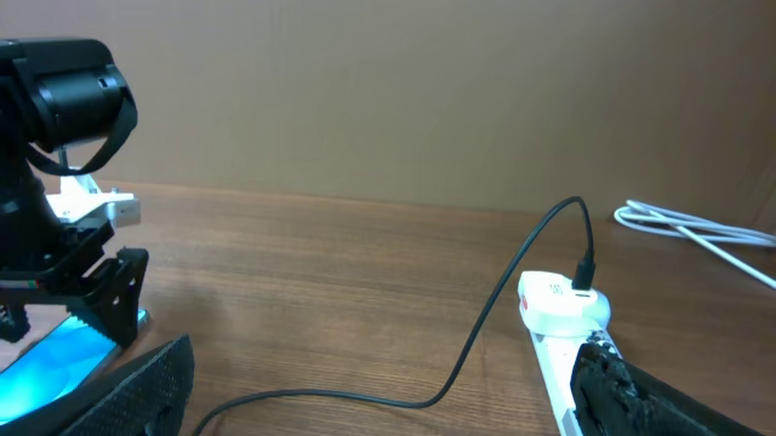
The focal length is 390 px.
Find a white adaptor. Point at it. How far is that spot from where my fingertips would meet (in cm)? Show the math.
Where the fingertips would meet: at (383, 361), depth ≈ 9.5 cm
White adaptor: at (564, 313), depth ≈ 32.4 cm
Forward = object depth − fingertip depth = 32.4 − 9.5 = 22.9 cm
Right of the fingertips ≈ 14.9 cm
Down from the fingertips ≈ 4.5 cm
Distance = √(forward² + right² + down²) = √(22.9² + 14.9² + 4.5²) = 27.7 cm
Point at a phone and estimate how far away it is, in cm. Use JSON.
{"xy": [74, 351], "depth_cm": 31.8}
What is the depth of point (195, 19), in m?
0.55
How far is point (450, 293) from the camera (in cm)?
42.4
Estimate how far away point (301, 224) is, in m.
0.55
